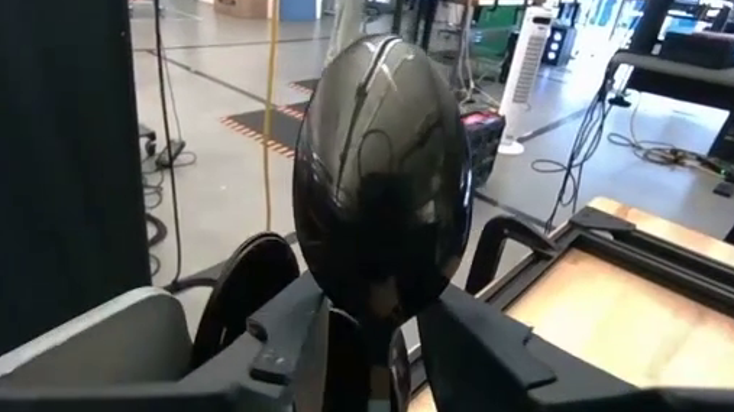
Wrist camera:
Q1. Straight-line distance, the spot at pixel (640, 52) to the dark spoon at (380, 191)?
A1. ~1119mm

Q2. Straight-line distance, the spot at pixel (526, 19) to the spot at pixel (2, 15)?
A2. ~2783mm

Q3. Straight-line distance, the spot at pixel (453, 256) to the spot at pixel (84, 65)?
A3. ~1223mm

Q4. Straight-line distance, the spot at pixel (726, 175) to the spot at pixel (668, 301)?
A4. ~3482mm

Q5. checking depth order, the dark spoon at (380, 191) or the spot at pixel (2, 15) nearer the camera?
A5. the dark spoon at (380, 191)

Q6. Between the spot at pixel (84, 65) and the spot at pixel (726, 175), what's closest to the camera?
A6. the spot at pixel (84, 65)

